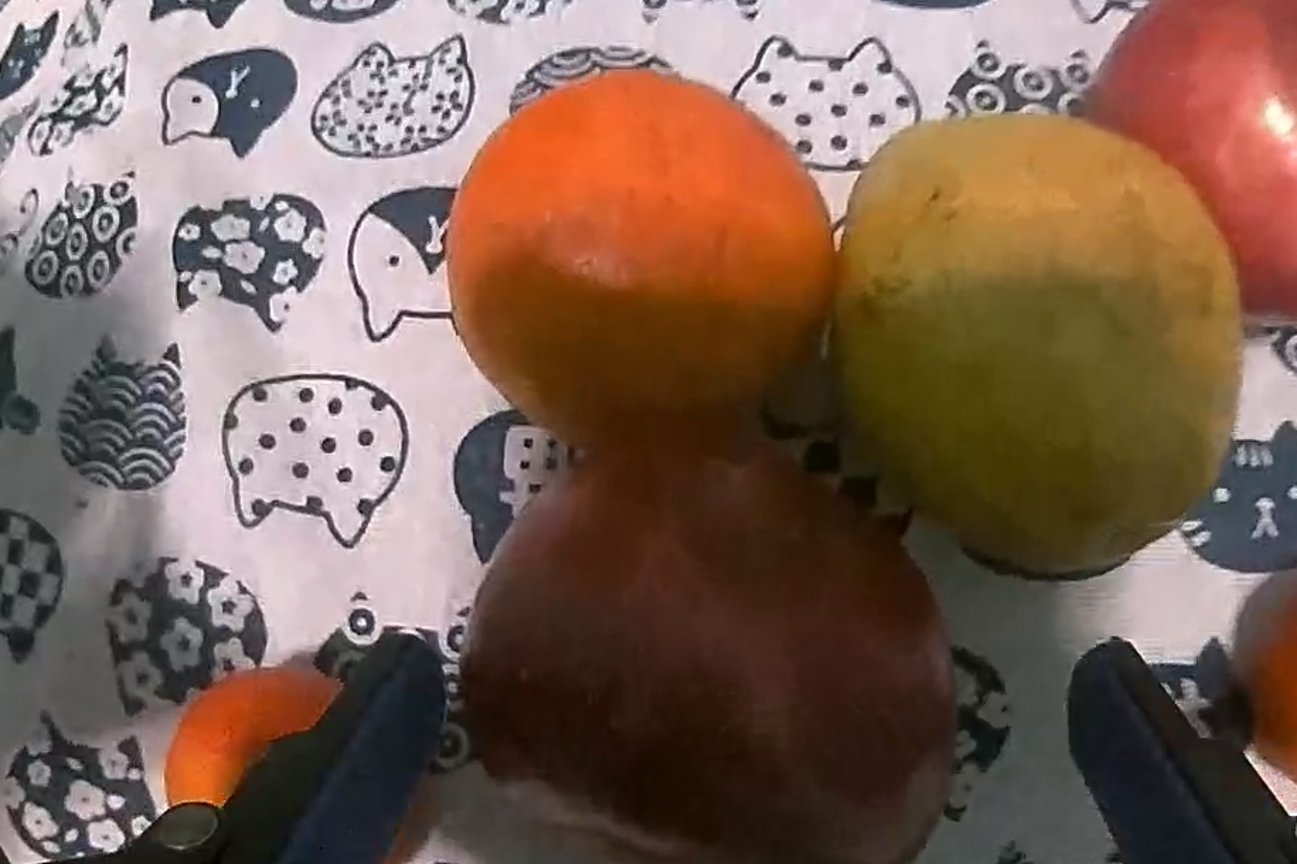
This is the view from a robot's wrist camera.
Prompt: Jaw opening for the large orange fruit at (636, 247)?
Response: 6.0 cm, roughly.

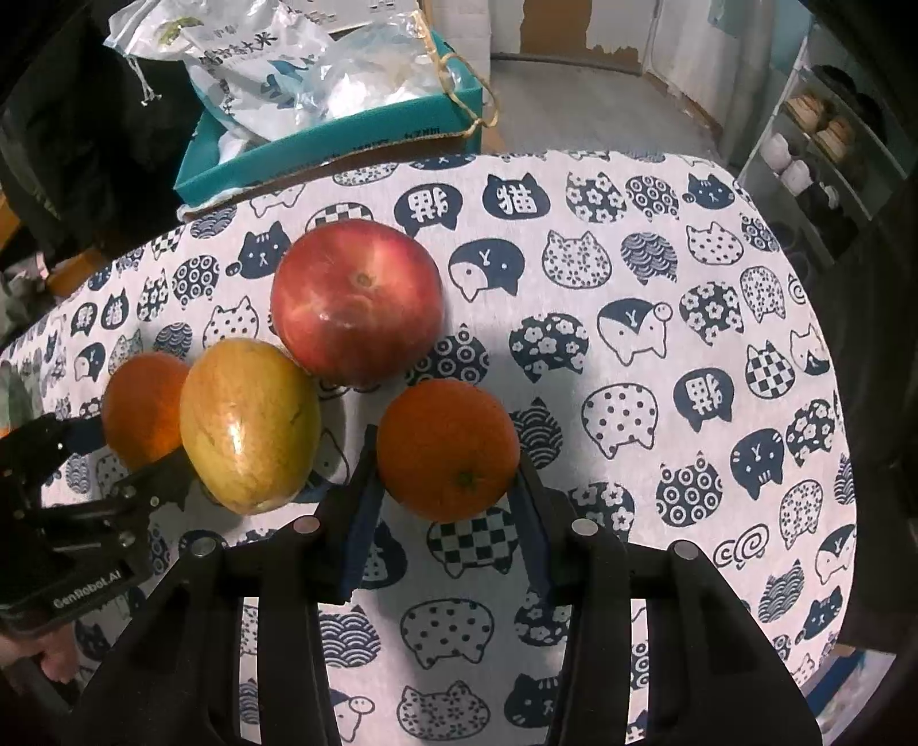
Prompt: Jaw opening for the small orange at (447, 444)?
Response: 4.3 cm, roughly.

